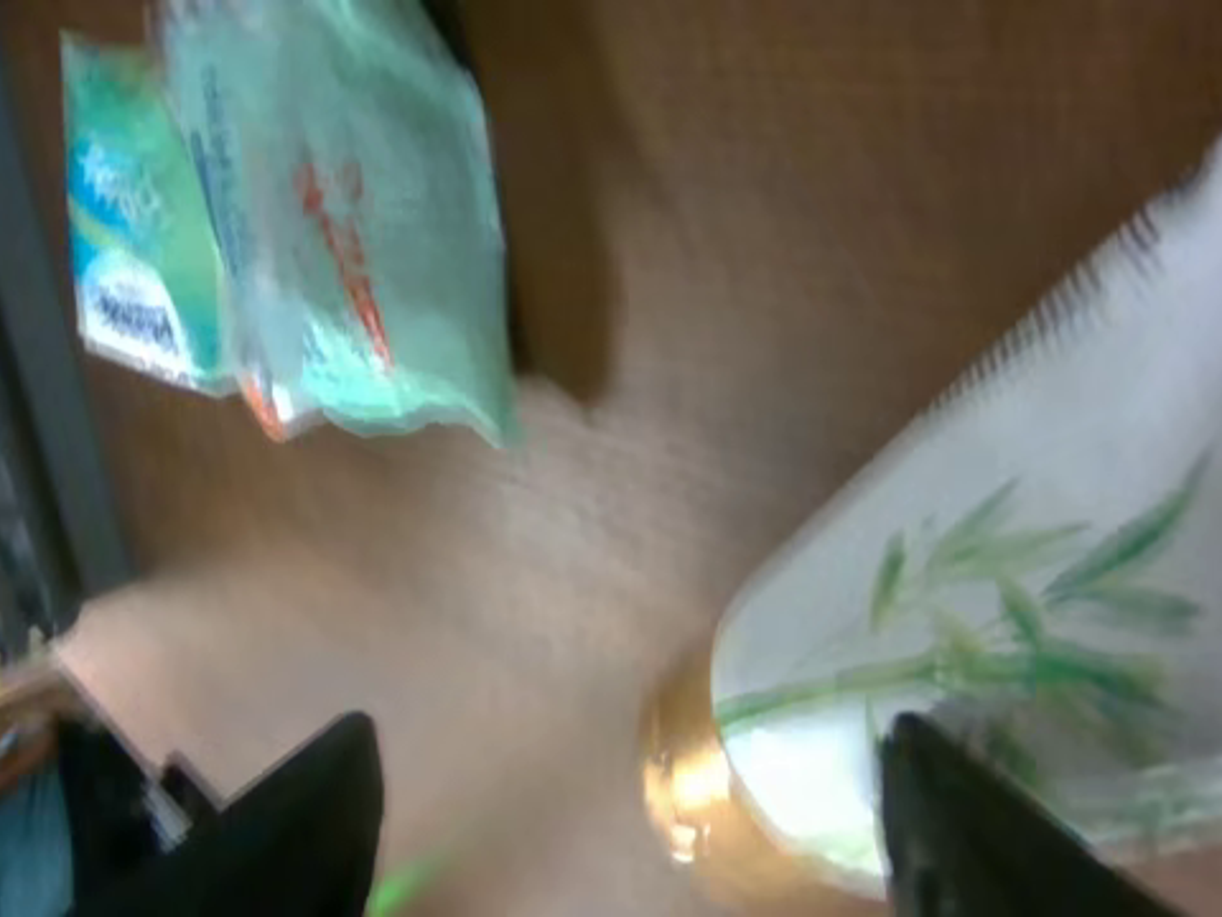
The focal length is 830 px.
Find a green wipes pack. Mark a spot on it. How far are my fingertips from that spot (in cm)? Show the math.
Where the fingertips would meet: at (620, 759), depth ≈ 9.5 cm
Green wipes pack: at (151, 291), depth ≈ 20.2 cm
Forward = object depth − fingertip depth = 20.2 − 9.5 = 10.7 cm
Right of the fingertips ≈ -11.5 cm
Down from the fingertips ≈ -7.5 cm
Total distance = √(forward² + right² + down²) = √(10.7² + (-11.5)² + (-7.5)²) = 17.4 cm
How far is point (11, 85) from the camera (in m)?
0.363
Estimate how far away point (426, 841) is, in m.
0.322
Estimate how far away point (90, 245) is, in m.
0.207
